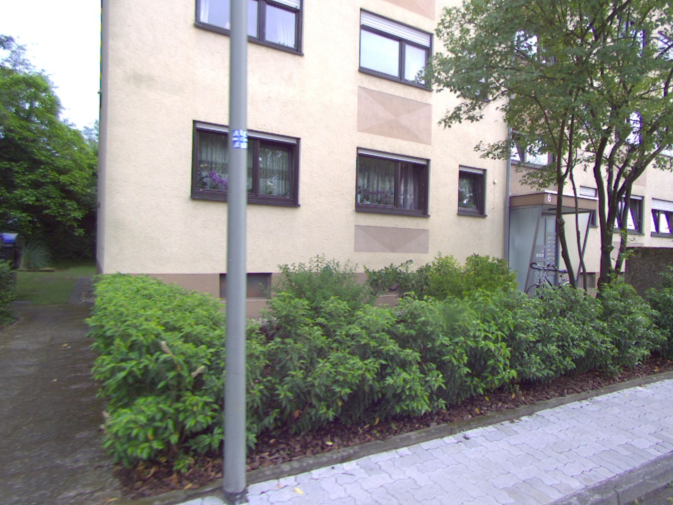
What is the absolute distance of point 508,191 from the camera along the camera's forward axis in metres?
11.1

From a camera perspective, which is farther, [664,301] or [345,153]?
[345,153]

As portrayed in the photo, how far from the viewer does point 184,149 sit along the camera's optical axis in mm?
6989

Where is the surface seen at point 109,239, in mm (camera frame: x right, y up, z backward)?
(-3446, 184, -6506)

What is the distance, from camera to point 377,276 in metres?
7.81

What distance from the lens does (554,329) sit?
4256 millimetres

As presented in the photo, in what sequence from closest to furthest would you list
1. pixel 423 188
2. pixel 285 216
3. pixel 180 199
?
pixel 180 199 → pixel 285 216 → pixel 423 188

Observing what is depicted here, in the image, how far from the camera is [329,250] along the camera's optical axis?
847 centimetres

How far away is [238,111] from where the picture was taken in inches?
93.5

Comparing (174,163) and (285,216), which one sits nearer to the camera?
(174,163)

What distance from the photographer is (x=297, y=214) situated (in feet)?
26.5

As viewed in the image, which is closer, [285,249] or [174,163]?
[174,163]

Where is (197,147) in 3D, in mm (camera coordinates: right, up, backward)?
(-2420, 1762, -7477)

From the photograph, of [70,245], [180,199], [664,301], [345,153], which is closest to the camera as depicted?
[664,301]

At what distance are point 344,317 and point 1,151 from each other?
25249 millimetres

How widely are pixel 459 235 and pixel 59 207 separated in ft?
69.4

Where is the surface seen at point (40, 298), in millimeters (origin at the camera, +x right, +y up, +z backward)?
(-6491, -970, -9414)

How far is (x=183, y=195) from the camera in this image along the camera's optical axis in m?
7.04

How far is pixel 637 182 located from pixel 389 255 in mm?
10518

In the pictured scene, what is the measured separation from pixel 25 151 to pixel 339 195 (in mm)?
23024

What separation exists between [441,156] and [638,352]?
5.85 m

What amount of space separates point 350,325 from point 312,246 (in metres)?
2.85

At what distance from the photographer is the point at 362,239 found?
350 inches
